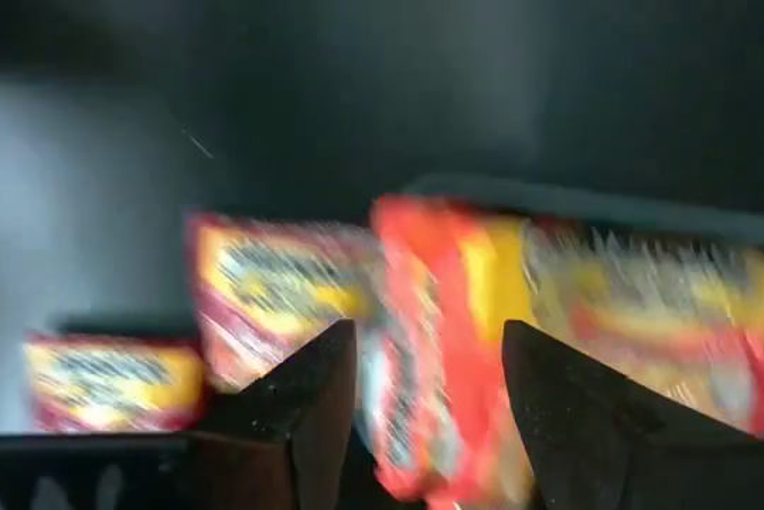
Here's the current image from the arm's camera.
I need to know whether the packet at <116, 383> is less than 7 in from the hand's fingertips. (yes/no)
no
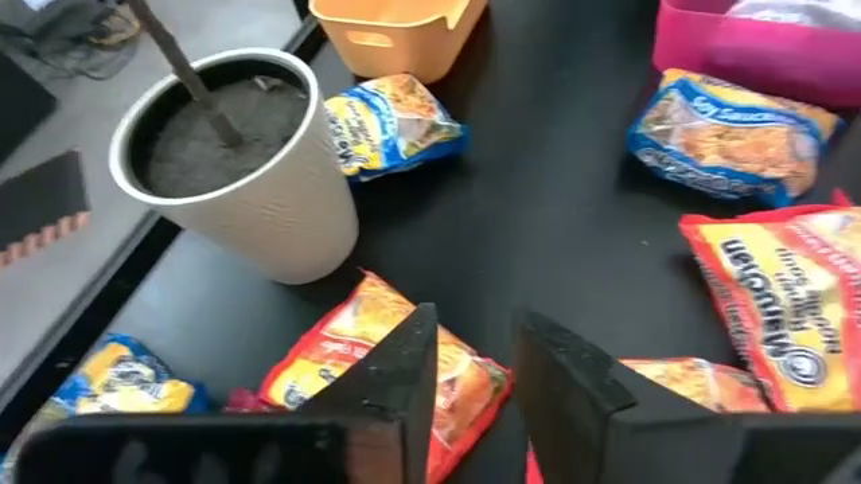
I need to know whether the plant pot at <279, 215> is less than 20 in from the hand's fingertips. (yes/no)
yes
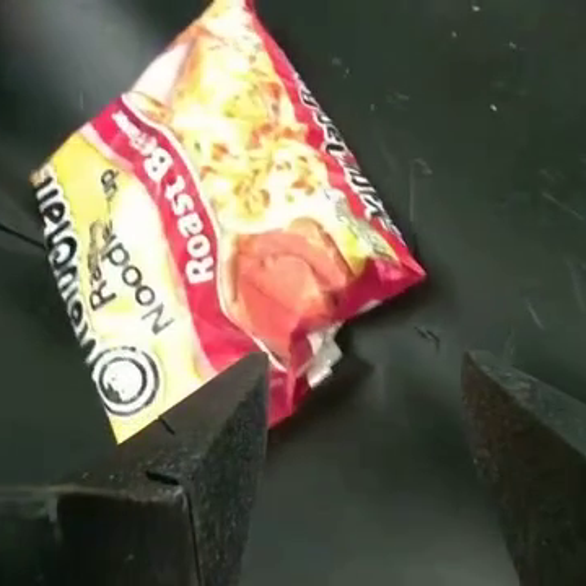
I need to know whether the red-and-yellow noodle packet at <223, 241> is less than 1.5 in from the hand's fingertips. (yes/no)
no
